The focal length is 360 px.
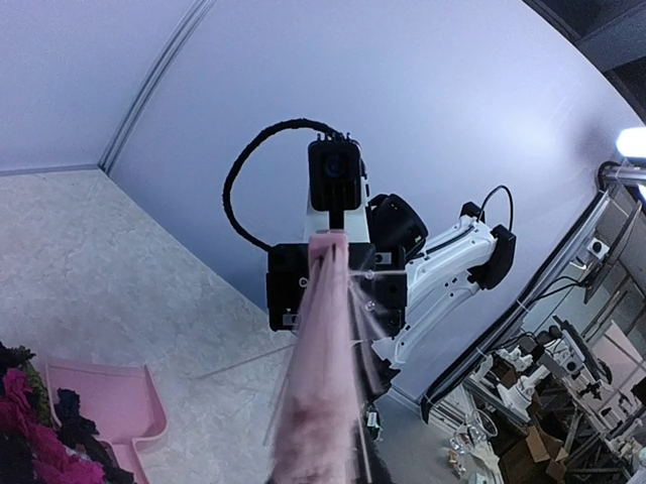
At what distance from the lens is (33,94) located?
0.456m

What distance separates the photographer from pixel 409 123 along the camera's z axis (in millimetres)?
699

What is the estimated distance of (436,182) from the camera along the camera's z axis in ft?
2.350

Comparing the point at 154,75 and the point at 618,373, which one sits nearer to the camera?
the point at 154,75

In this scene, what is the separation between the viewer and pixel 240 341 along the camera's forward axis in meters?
0.612

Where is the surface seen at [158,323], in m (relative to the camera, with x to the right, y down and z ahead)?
(-0.257, 0.125, 0.506)

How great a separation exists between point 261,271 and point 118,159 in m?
0.488

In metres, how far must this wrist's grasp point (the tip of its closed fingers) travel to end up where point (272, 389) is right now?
0.507

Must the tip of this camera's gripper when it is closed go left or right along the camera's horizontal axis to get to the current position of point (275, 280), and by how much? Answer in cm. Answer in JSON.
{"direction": "left", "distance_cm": 3.7}

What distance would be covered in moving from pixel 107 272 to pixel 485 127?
0.773 m

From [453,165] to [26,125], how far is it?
0.866 metres

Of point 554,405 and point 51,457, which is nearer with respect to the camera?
point 51,457

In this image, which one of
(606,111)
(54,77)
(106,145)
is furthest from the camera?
(106,145)

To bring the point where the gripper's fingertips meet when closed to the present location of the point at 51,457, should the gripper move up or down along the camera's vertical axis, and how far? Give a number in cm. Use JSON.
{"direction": "down", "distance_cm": 13.7}

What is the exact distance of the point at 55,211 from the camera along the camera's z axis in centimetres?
51.6

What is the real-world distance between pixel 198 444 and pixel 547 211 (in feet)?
2.604

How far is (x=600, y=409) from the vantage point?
294.9 cm

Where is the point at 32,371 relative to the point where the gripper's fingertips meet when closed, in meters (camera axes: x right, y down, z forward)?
(-0.307, 0.085, 0.175)

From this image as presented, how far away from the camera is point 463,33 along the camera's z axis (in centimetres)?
64.0

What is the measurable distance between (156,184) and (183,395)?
1.843 feet

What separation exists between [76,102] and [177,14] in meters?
0.304

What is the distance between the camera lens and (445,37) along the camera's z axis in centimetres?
64.8

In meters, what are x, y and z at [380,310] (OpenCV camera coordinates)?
(0.041, 0.049, 0.256)

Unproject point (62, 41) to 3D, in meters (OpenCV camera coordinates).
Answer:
(-0.462, -0.355, 0.438)

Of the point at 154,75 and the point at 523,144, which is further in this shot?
the point at 154,75

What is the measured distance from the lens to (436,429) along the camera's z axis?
0.761m

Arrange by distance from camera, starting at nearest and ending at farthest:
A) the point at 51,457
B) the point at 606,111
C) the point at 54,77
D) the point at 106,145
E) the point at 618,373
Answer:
the point at 51,457 → the point at 54,77 → the point at 606,111 → the point at 106,145 → the point at 618,373
